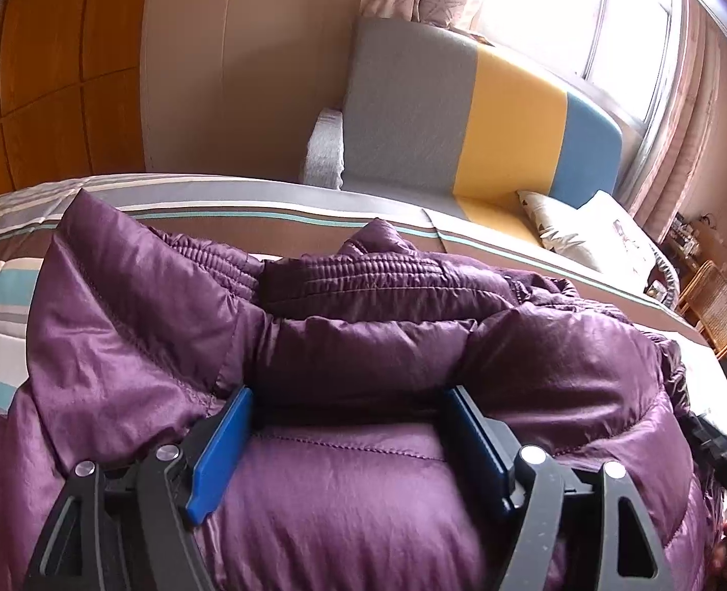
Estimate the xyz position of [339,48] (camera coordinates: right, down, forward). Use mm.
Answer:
(-71, -910, 882)

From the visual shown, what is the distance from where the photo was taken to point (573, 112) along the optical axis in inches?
30.66

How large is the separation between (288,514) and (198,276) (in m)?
0.091

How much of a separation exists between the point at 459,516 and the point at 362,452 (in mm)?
38

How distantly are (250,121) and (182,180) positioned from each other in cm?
99.1

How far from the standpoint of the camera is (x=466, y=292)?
0.419 ft

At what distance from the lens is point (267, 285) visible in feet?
0.423

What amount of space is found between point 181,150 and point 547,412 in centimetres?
150.5

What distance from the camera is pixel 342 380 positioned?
0.339 ft

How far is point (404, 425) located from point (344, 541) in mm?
51

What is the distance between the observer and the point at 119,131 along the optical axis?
871 millimetres

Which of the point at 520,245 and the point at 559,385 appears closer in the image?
the point at 559,385

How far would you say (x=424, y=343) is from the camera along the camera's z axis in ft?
0.359

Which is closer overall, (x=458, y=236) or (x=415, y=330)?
(x=415, y=330)

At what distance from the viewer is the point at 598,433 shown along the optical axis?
82 millimetres

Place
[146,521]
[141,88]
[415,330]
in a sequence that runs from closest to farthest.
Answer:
[146,521], [415,330], [141,88]

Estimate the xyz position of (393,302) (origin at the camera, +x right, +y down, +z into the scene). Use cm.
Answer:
(1.2, 0.3, 12.0)

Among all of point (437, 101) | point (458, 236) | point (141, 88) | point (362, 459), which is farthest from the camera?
point (141, 88)

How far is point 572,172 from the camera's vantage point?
0.892 meters

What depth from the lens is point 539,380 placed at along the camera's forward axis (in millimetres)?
101

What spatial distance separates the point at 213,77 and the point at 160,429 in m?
1.354

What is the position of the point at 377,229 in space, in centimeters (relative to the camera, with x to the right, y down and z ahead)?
(0.9, -3.9, 18.2)

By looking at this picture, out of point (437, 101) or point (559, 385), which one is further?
point (437, 101)
